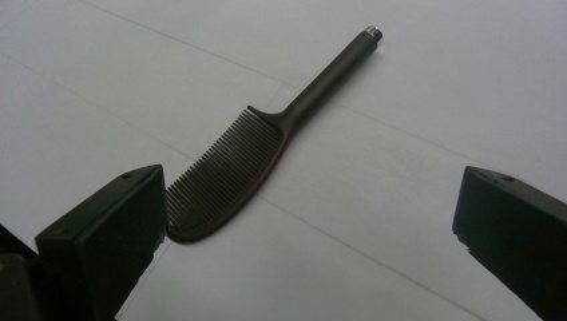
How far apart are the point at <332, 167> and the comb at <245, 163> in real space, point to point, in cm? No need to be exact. 6 centimetres
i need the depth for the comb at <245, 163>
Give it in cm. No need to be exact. 21 centimetres
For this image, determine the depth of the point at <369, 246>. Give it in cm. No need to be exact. 18 centimetres
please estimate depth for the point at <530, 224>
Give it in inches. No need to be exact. 3 inches
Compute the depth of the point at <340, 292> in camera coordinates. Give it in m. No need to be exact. 0.17 metres
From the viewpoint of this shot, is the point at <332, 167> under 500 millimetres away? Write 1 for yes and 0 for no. 1
